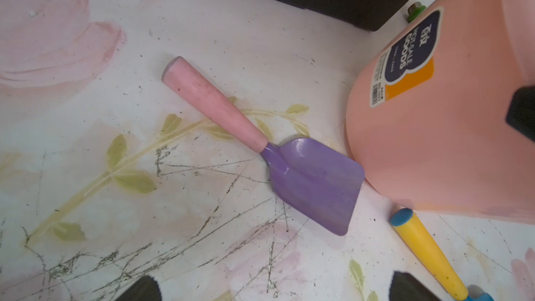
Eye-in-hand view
If this photo were rotated a quarter turn counterclockwise, would the purple scoop at 311,183 end up below or above the blue fork at 433,254?
(A) above
(B) below
(B)
If you widened the canvas to add room next to the purple scoop at 311,183 on the side away from the blue fork at 433,254, which edge would you extend, left or right?
(A) left
(B) right
(A)
